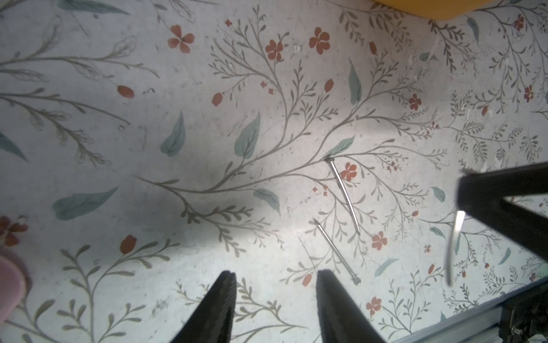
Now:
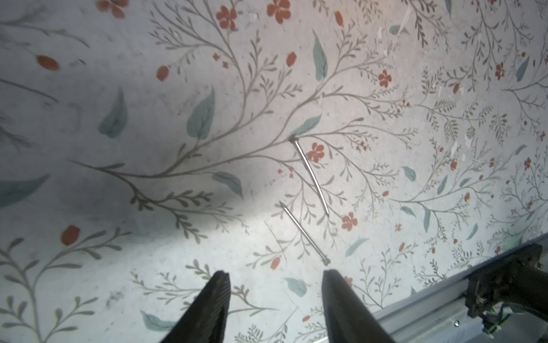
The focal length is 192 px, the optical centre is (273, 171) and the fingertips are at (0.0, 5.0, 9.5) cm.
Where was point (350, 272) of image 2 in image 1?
[379, 293]
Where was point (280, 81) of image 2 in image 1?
[318, 105]
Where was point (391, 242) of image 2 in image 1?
[420, 264]
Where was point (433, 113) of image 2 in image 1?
[462, 134]
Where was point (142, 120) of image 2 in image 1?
[197, 141]
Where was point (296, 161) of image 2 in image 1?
[330, 180]
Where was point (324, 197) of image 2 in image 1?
[355, 215]
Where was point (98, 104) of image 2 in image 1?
[162, 127]
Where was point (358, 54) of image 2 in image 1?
[390, 80]
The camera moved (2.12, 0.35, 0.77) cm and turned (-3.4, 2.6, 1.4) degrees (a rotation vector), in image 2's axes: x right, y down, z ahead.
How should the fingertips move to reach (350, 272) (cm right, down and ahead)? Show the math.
In image 1: (379, 293)
Lens distortion: small
Corrected for the turn = (379, 293) rotated by (3.4, -2.6, -1.4) degrees = (367, 273)
Shift in x = 367 - 350 = 17 px
Pixels from centre = 367 - 273 = 94 px
Depth = (focal length * move right - pixels from centre * move ahead) / shift = (192 * 2.12 - 94 * 0.77) / 17 = (407.04 - 72.38) / 17 = 334.66 / 17 = 19.7 cm
Right of the camera: about 7.9 cm
Down from the camera: about 9.7 cm
Offset = (right, down, depth) - fingertips = (7.9, 9.7, 19.7) - (0.0, 5.0, 9.5) = (7.9, 4.7, 10.2) cm
Would closing now pinch that exact spot? no
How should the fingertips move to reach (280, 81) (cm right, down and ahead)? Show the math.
In image 1: (318, 105)
Lens distortion: small
Corrected for the turn = (318, 105) rotated by (3.4, -2.6, -1.4) degrees = (308, 92)
Shift in x = 308 - 280 = 28 px
Pixels from centre = 308 - 273 = 35 px
Depth = (focal length * move right - pixels from centre * move ahead) / shift = (192 * 2.12 - 35 * 0.77) / 28 = (407.04 - 26.95) / 28 = 380.09 / 28 = 13.6 cm
Right of the camera: about 0.4 cm
Down from the camera: about -6.0 cm
Offset = (right, down, depth) - fingertips = (0.4, -6.0, 13.6) - (0.0, 5.0, 9.5) = (0.4, -11.0, 4.1) cm
Would closing now pinch that exact spot? no
